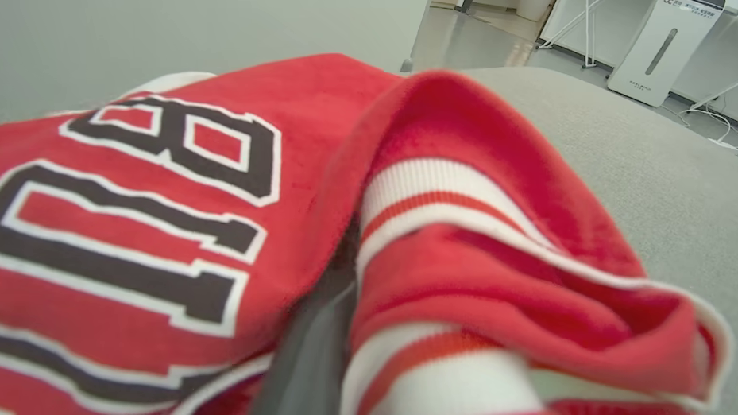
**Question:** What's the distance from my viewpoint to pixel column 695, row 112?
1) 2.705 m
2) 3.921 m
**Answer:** 1) 2.705 m

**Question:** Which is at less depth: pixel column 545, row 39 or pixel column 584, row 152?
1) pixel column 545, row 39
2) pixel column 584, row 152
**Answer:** 2) pixel column 584, row 152

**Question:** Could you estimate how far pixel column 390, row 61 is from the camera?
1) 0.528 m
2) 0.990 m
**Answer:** 2) 0.990 m

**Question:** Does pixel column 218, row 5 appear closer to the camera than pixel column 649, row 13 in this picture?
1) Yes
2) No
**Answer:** 1) Yes

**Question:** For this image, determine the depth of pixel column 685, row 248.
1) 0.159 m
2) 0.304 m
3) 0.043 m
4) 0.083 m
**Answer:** 2) 0.304 m

